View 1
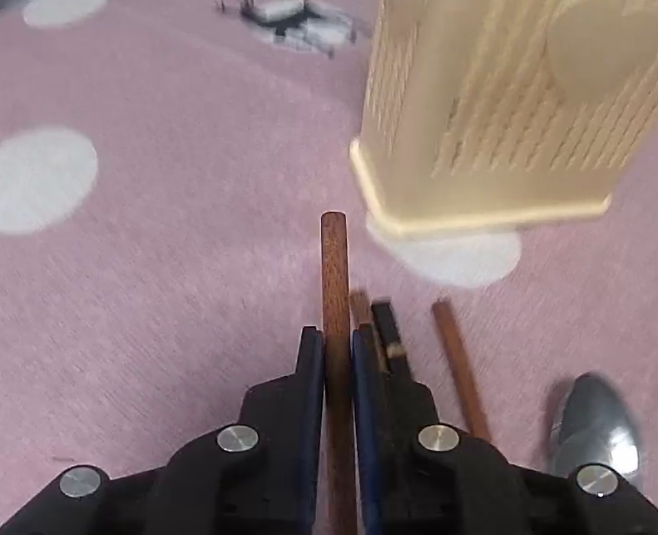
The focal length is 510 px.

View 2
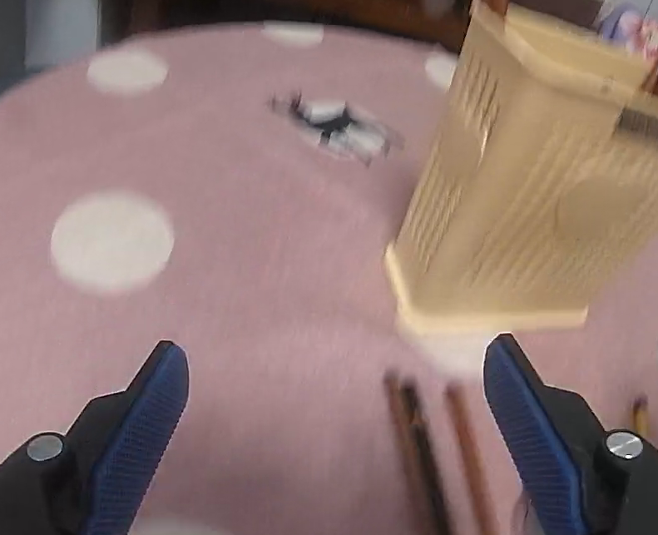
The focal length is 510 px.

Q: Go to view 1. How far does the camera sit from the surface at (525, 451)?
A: About 6.4 inches from the camera.
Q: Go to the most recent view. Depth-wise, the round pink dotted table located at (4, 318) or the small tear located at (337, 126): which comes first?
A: The round pink dotted table, by the look of it.
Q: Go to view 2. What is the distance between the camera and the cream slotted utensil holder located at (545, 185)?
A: Close to 7.8 inches.
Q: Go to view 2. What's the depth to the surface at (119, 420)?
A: It's 3.2 inches away.
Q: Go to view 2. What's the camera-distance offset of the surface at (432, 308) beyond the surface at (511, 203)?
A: Roughly 2.2 inches.
